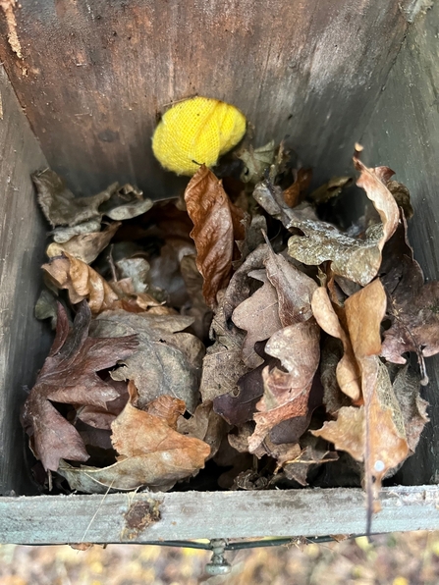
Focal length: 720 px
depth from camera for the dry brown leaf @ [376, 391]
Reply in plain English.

Roughly 9.4 inches.

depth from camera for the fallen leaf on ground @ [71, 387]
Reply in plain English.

Roughly 10.8 inches.

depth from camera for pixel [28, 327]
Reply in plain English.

Roughly 12.4 inches.

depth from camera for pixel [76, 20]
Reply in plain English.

Roughly 11.1 inches.

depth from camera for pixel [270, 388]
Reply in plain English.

Roughly 9.2 inches.

